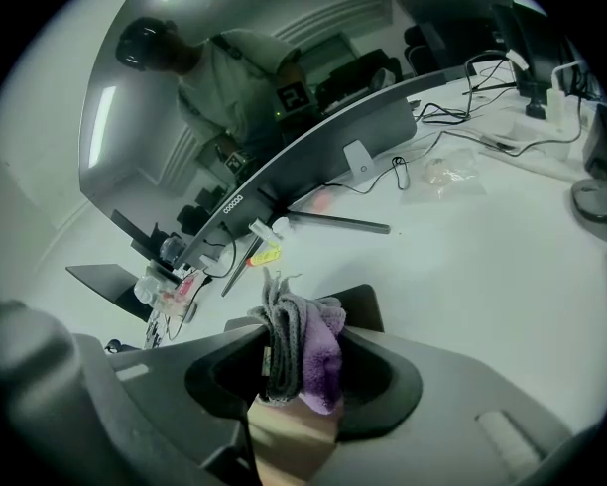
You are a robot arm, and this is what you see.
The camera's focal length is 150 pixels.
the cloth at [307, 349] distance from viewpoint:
7.4 centimeters.
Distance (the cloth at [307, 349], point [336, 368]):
2.1 centimeters.
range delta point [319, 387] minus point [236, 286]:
-22.2 centimeters.
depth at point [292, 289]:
18.3 centimeters.
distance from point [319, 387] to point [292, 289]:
12.5 centimeters.
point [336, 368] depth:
7.0 centimeters.
